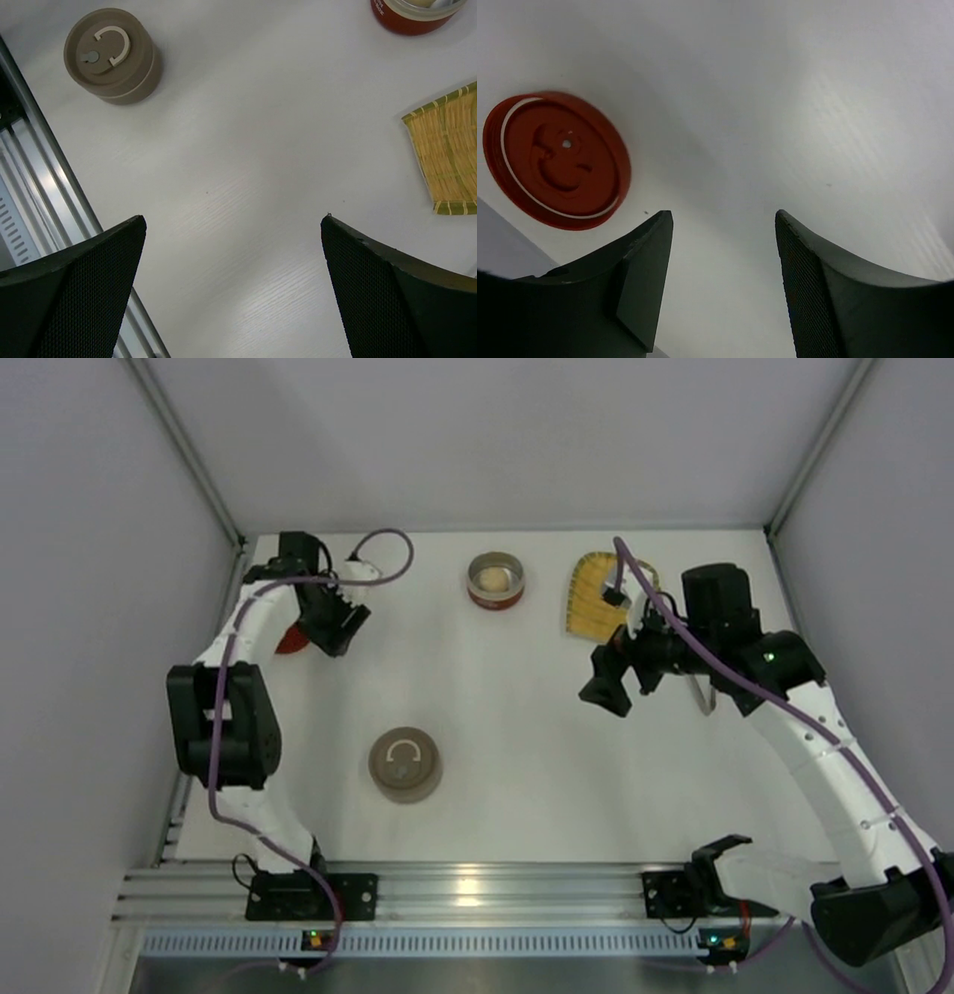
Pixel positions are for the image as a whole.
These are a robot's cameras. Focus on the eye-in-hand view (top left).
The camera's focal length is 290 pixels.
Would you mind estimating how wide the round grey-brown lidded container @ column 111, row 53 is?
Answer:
0.110 m
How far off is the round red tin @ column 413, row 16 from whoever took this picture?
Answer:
0.357 m
